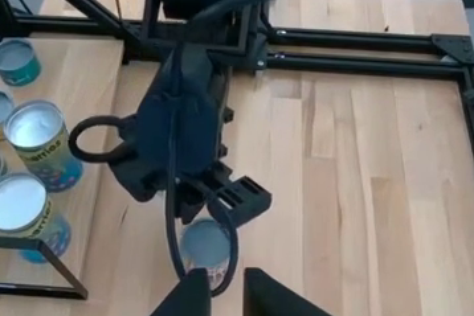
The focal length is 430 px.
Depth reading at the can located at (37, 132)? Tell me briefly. 48.3 cm from the camera.
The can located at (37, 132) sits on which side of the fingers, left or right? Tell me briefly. Looks like left.
